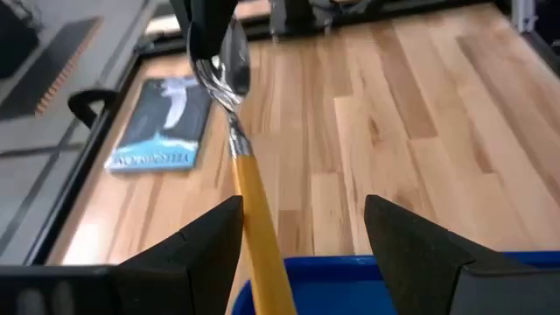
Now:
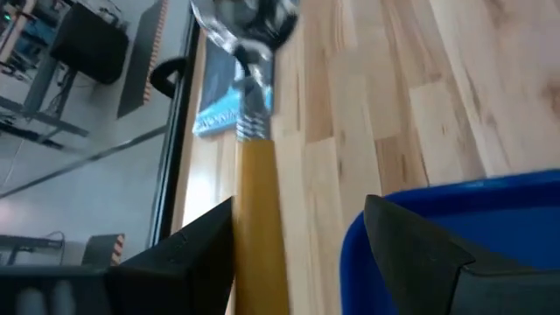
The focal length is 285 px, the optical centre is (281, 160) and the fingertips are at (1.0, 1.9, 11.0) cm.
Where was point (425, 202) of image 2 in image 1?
[307, 269]
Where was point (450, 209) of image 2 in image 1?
[326, 277]
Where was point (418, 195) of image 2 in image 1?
[304, 262]
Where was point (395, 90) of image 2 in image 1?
[301, 173]
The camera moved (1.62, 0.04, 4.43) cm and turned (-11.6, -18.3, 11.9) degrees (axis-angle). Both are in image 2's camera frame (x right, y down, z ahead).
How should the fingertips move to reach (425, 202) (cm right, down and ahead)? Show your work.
Same point in image 1: (307, 269)
Lens distortion: small
Corrected for the turn = (307, 269) rotated by (11.6, 18.3, -11.9) degrees = (418, 196)
Shift in x = 418 - 425 = -7 px, too small to triangulate
Depth by eye ≈ 24.5 cm
Right of the camera ≈ 12.5 cm
Down from the camera ≈ 3.7 cm
From the fingertips = (right, down, depth) - fingertips = (12.5, 3.7, 24.5) - (1.0, 1.9, 11.0) = (11.5, 1.8, 13.5) cm
Would closing now pinch that exact spot? no
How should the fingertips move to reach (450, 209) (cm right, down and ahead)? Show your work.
Same point in image 1: (326, 277)
Lens distortion: small
Corrected for the turn = (326, 277) rotated by (11.6, 18.3, -11.9) degrees = (441, 202)
Shift in x = 441 - 450 = -9 px, too small to triangulate
Depth by eye ≈ 24.2 cm
Right of the camera ≈ 14.5 cm
Down from the camera ≈ 4.3 cm
From the fingertips = (right, down, depth) - fingertips = (14.5, 4.3, 24.2) - (1.0, 1.9, 11.0) = (13.5, 2.4, 13.2) cm
Would closing now pinch that exact spot? no
